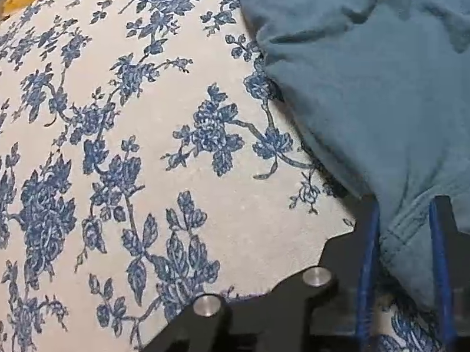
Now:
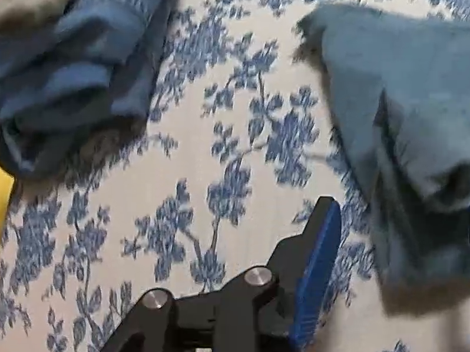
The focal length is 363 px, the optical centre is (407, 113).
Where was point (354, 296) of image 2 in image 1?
[37, 347]
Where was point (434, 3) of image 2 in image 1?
[140, 9]
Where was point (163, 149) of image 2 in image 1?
out of view
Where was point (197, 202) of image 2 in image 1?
out of view
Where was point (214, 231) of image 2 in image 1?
out of view
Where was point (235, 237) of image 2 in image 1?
out of view
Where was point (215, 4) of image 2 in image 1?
out of view
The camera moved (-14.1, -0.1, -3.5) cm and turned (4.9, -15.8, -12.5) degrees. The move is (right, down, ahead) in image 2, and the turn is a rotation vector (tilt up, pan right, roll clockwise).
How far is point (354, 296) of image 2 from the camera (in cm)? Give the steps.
Same point in image 1: (37, 347)
Lens distortion: too large to triangulate
Depth by eye: about 13.8 cm
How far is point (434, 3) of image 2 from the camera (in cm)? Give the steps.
Same point in image 1: (140, 9)
Lens distortion: too large to triangulate
Depth by eye: about 29.9 cm
